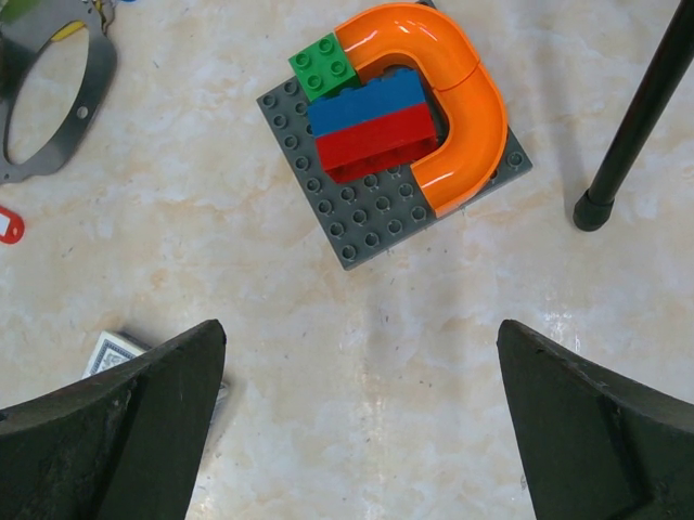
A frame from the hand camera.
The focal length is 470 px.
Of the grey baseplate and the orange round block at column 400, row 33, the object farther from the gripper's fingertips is the orange round block.
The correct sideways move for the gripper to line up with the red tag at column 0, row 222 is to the left.
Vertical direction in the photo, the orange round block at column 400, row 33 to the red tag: down.
